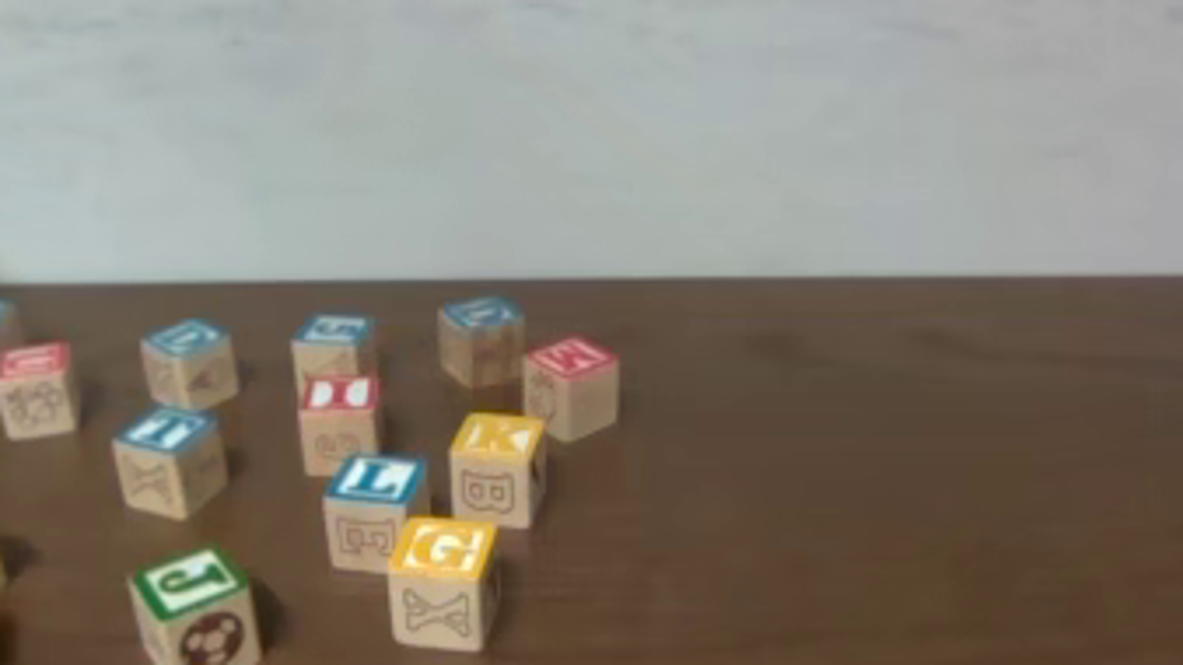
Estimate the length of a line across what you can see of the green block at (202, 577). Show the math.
Actual size ≈ 2.8 cm
Edge pixels: (146, 598), (235, 566)
Size in pixels = √((235 - 146)² + (598 - 566)²) = 95 px
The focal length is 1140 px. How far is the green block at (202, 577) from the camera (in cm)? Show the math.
Depth = focal length × actual size / size in pixels = 1140 × 2.8 / 95 = 33.6 cm
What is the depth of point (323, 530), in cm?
42.4
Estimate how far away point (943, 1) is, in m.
0.530
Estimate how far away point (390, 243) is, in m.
0.618
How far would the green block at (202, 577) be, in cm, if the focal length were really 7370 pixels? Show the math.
Depth = focal length × actual size / size in pixels = 7370 × 2.8 / 95 = 217.2 cm
